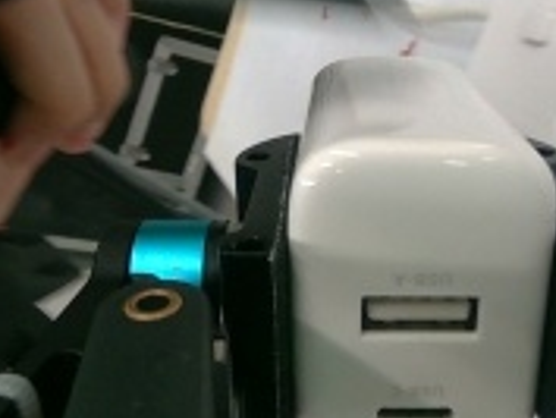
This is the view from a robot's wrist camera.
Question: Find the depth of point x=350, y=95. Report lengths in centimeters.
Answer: Close to 9.0 centimeters.

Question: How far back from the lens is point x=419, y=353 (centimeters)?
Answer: Approximately 8.2 centimeters.

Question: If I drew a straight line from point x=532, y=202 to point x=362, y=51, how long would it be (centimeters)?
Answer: Somewhere around 30.1 centimeters.

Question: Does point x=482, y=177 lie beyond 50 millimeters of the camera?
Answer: Yes

